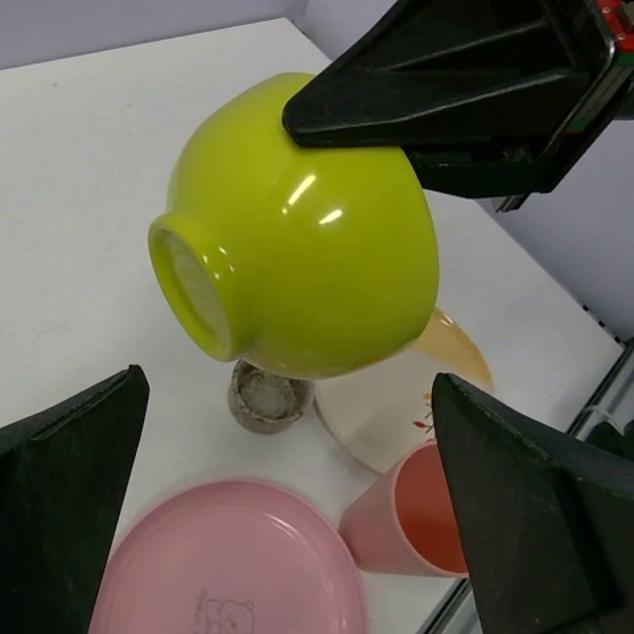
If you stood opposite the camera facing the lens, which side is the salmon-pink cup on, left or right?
left

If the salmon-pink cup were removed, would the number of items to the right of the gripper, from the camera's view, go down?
yes

